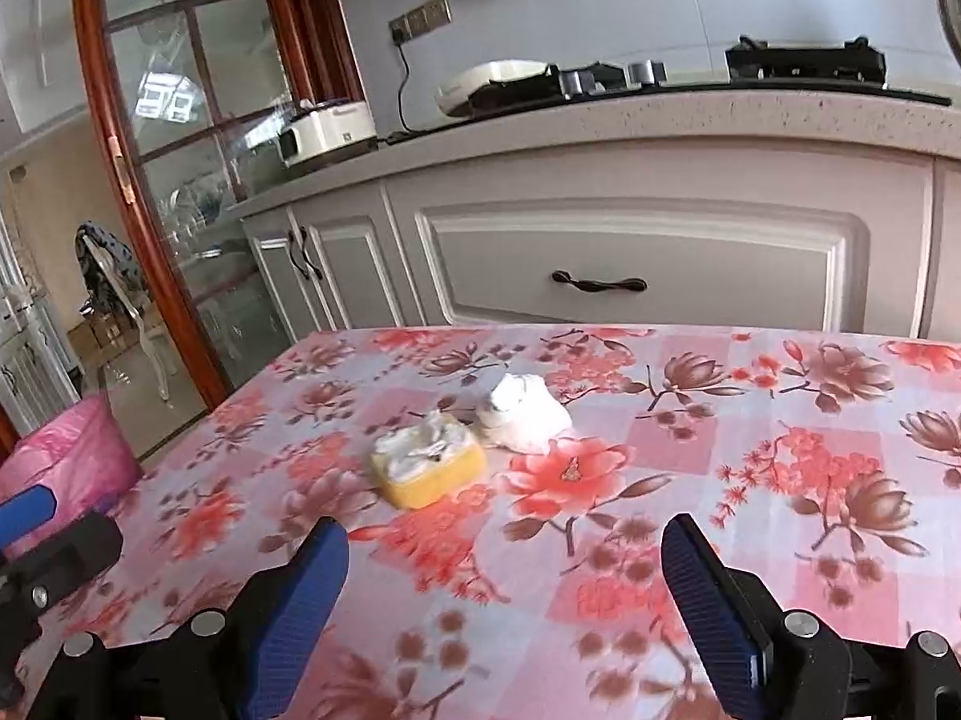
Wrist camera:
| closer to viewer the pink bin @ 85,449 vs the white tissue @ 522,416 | the white tissue |
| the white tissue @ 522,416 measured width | 5 centimetres |
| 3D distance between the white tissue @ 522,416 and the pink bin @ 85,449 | 44 centimetres |
